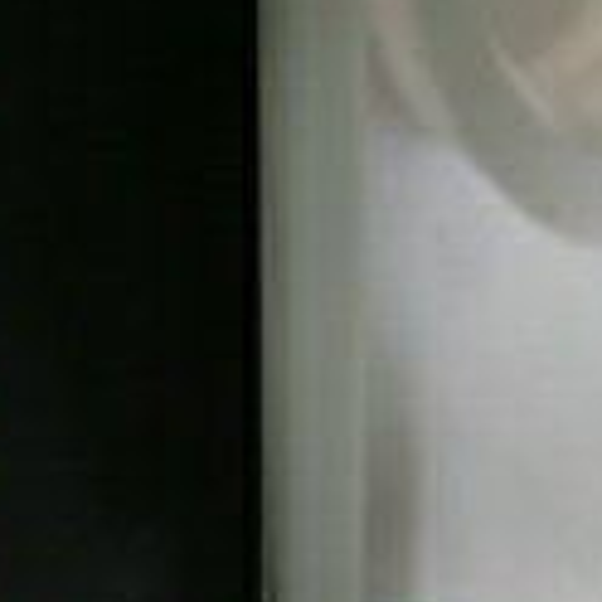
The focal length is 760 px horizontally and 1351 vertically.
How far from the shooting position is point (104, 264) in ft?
0.292

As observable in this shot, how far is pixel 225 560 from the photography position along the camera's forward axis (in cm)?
8.6

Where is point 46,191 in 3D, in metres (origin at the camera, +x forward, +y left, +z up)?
(0.087, 0.030, 0.007)

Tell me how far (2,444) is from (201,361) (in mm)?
25

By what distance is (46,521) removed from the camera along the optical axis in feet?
0.304

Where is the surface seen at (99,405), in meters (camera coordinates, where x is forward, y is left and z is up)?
(0.091, 0.024, -0.007)

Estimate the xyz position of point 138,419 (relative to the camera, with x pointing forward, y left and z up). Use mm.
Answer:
(92, 20, -8)

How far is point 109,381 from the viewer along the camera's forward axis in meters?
0.091

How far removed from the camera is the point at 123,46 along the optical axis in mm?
86

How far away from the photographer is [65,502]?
0.303 ft

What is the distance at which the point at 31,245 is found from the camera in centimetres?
8.8

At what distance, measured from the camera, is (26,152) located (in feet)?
0.283

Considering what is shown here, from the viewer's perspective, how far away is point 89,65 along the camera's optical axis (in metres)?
0.086
